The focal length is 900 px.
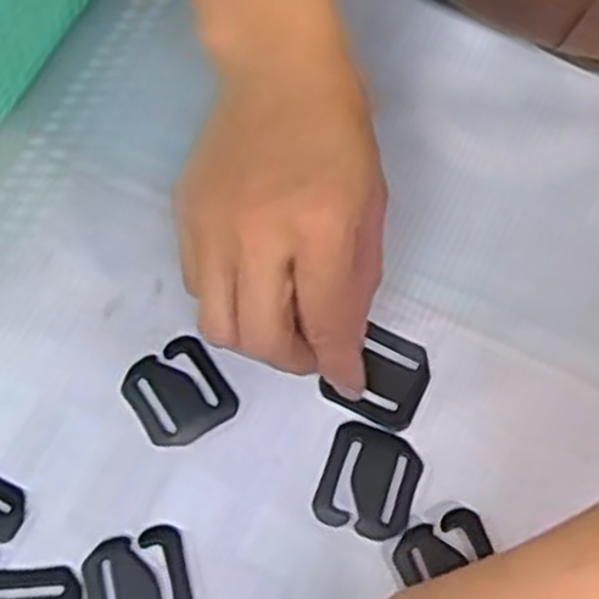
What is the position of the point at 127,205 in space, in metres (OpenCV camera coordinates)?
(-0.073, -0.040, 0.387)

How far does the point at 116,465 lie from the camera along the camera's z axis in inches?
13.60

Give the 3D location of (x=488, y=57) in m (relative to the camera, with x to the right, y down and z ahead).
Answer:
(0.090, -0.114, 0.416)

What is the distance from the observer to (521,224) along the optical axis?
0.38 metres

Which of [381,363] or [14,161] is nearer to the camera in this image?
[381,363]

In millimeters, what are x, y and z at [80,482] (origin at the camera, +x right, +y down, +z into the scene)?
(-80, 67, 343)

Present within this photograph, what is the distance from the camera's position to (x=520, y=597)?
0.23 meters

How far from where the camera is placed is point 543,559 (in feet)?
0.77

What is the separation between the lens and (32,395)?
35.6cm

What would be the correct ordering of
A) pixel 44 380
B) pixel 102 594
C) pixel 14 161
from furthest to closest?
pixel 14 161 > pixel 44 380 > pixel 102 594

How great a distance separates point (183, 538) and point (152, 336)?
79 millimetres

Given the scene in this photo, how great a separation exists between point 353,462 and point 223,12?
17.1 cm

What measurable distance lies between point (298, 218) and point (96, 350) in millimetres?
116

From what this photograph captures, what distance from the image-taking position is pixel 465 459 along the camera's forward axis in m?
0.34

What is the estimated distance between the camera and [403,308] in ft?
1.21

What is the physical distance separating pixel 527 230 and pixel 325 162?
121 millimetres

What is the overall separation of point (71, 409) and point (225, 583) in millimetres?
88

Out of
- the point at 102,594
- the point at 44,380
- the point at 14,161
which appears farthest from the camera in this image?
the point at 14,161

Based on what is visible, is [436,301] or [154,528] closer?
[154,528]

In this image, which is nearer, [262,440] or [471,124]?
[262,440]

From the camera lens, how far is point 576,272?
375 millimetres

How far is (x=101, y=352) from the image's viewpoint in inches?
14.31

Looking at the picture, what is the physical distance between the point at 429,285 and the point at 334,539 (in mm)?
108
